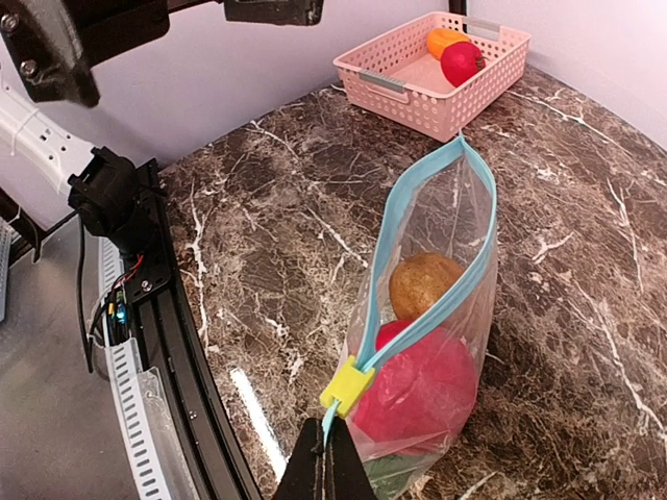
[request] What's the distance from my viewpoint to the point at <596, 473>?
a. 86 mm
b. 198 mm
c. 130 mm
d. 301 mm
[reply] b
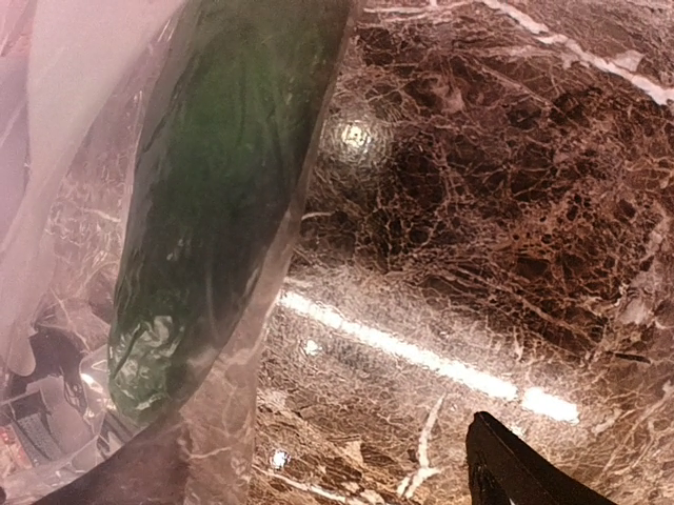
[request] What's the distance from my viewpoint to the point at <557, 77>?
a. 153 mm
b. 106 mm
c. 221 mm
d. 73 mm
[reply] b
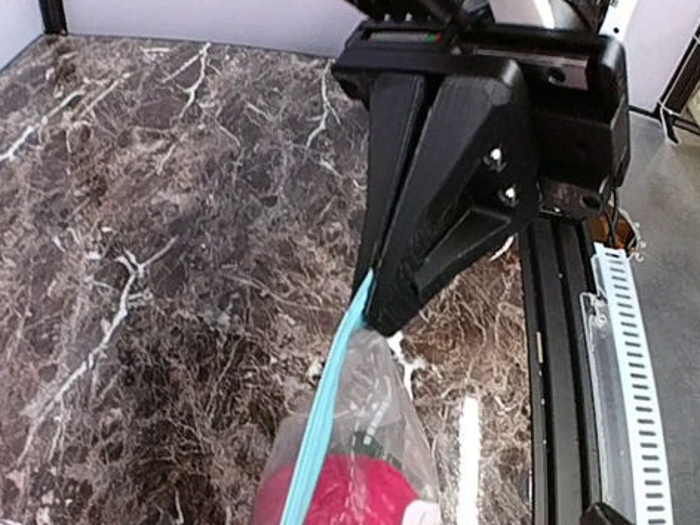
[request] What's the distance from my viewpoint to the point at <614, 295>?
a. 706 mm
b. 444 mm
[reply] b
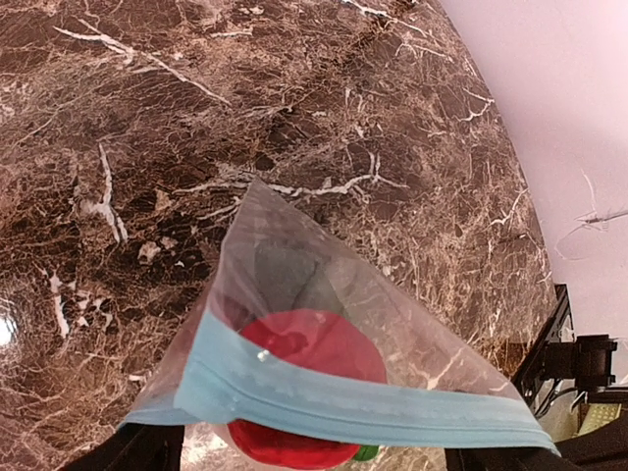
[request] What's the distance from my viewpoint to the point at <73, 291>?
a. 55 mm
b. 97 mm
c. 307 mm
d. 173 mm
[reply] d
